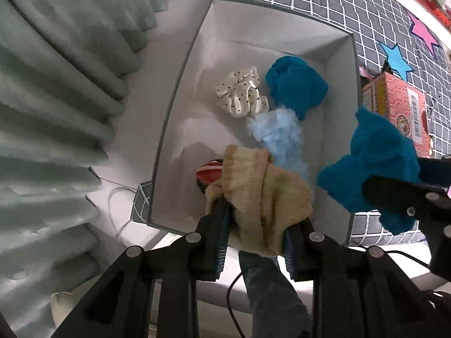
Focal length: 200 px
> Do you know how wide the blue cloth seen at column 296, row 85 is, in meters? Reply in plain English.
To fit around the blue cloth seen at column 296, row 85, the fingers should spread 0.090 meters.
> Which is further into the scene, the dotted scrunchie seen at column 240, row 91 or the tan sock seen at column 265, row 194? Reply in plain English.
Comparing how far the dotted scrunchie seen at column 240, row 91 and the tan sock seen at column 265, row 194 are from the camera, the farther is the dotted scrunchie.
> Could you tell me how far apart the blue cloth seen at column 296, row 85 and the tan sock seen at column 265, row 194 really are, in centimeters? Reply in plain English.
Taking depth into account, the blue cloth seen at column 296, row 85 and the tan sock seen at column 265, row 194 are 20.2 centimeters apart.
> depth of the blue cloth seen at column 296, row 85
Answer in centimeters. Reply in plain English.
The camera is separated from the blue cloth seen at column 296, row 85 by 26.0 centimeters.
